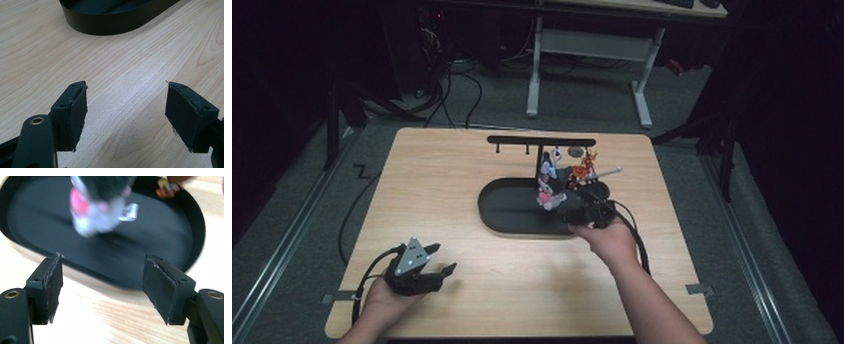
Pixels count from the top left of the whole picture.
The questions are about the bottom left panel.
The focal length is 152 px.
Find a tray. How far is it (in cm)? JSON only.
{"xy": [30, 228], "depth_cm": 24.3}
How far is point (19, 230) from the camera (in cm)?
24.6
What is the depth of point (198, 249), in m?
0.171
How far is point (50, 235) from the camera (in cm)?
23.3
